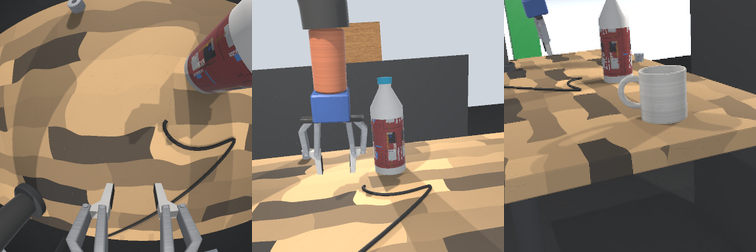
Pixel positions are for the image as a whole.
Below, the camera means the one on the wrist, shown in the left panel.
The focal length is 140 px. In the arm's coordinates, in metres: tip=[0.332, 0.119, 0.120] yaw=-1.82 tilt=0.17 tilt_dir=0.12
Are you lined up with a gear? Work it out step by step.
Gear: pixel (77, 6)
Spot straight below the gripper: (136, 163)
Offset right in the image ≈ -0.098 m
Offset up in the image ≈ 0.259 m
Image right, in the arm's axes = (cos(yaw), sin(yaw)) = (cos(-1.82), sin(-1.82)) = (-0.247, -0.969)
Image up, in the arm's axes = (-sin(yaw), cos(yaw)) = (0.969, -0.247)
Move = offset right · image right + offset up · image up = -0.098 · (-0.247, -0.969) + 0.259 · (0.969, -0.247) = (0.275, 0.031) m
New position = tip + move = (0.332, 0.119) + (0.275, 0.031) = (0.607, 0.150) m
Length of the move = √(0.275² + 0.031²) = 0.277 m
Lined up (within 0.02 m)? 0.277 ≥ 0.02, so no
